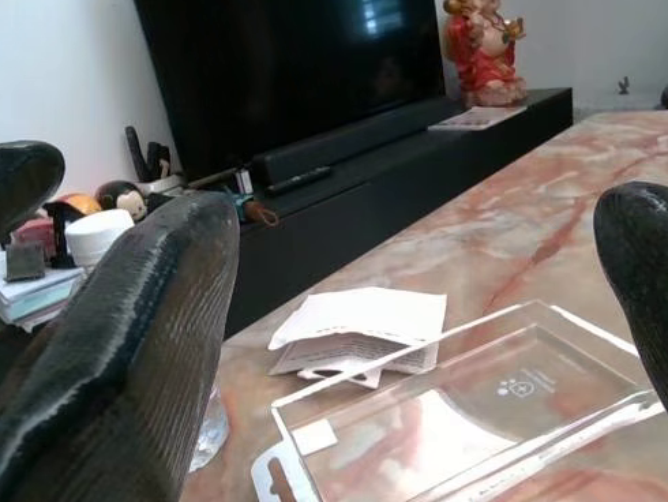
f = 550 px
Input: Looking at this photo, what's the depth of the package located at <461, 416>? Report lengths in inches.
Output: 10.9 inches
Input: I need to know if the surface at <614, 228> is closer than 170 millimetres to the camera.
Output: Yes
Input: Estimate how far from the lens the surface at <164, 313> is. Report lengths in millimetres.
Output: 65 millimetres
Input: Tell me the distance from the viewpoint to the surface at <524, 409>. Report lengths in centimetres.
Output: 27.1 centimetres
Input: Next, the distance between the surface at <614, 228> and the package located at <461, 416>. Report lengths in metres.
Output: 0.202 metres
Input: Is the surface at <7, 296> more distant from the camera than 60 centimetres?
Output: Yes
